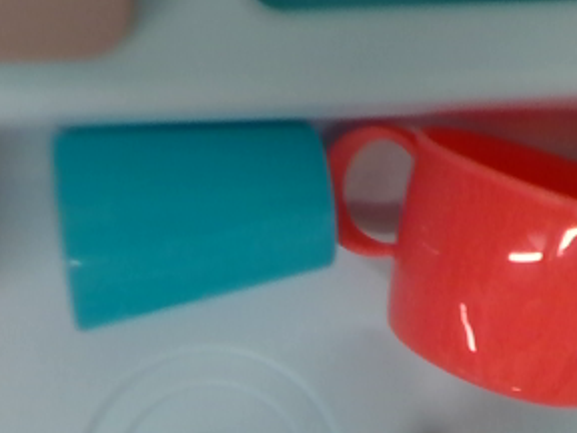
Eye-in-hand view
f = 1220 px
| true distance point <263, 257> to the teal cup at <191, 219> | 0.017 m |
| true distance the sink basin at <15, 363> to point <365, 33> | 0.115 m |
| true distance the red mug at <525, 267> to point <29, 183> | 0.108 m |
| true distance point <217, 397> to point <181, 313> | 0.021 m |
| true distance point <213, 273> to point <75, 101> | 0.051 m |
| estimated depth of the sink basin at <15, 363> | 0.270 m |
